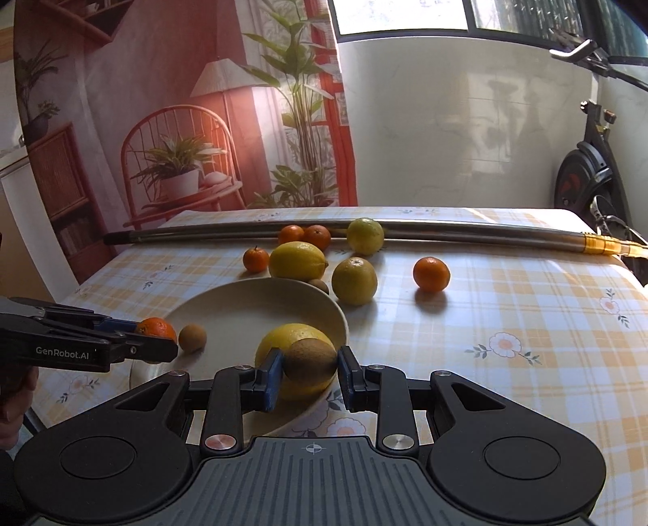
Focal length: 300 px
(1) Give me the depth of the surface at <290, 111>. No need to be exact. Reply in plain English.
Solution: From where the picture was taken, the surface at <290, 111> is about 102 centimetres away.
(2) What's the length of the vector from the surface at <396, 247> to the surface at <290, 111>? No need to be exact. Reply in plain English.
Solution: The distance from the surface at <396, 247> to the surface at <290, 111> is 89 centimetres.
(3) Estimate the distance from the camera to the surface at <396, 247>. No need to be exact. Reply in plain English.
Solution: In this image, the depth of the surface at <396, 247> is roughly 39 centimetres.
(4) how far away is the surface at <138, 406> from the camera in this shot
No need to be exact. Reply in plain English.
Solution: The surface at <138, 406> sits 7 centimetres from the camera.
